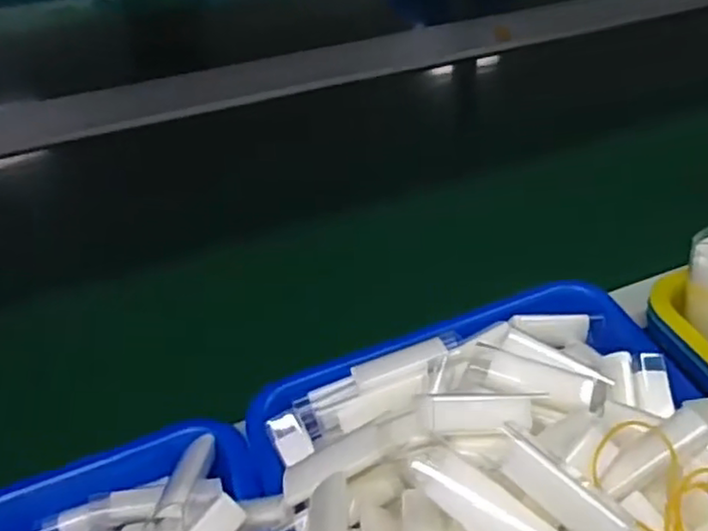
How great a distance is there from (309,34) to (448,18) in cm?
36.8

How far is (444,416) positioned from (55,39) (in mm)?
1568

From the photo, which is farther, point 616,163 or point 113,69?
point 113,69

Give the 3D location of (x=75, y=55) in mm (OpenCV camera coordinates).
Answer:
(-625, -480, 1615)

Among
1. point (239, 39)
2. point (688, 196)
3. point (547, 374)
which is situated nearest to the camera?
point (547, 374)

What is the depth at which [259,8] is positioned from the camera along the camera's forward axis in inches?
59.66

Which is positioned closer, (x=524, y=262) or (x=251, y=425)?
(x=251, y=425)

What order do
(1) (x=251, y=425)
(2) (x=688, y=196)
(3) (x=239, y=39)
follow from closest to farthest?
1. (1) (x=251, y=425)
2. (2) (x=688, y=196)
3. (3) (x=239, y=39)

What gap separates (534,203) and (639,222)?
0.403ft

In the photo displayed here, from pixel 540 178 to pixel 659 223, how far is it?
0.478 feet

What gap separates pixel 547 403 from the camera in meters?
0.334

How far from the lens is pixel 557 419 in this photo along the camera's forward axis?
324 millimetres

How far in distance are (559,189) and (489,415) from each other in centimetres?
52.7

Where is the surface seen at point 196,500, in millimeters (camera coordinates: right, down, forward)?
(-78, 118, 353)

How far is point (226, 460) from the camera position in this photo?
387 millimetres

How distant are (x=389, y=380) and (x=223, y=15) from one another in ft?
4.438

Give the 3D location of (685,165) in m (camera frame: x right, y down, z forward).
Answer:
(0.373, -0.113, 0.718)

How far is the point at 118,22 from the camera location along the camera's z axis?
4.988 ft

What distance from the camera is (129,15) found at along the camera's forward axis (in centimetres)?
150.8

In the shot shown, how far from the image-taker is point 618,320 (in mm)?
428

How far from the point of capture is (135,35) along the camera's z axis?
5.094ft

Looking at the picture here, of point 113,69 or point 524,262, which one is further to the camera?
point 113,69

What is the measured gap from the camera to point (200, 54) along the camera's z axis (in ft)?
5.309
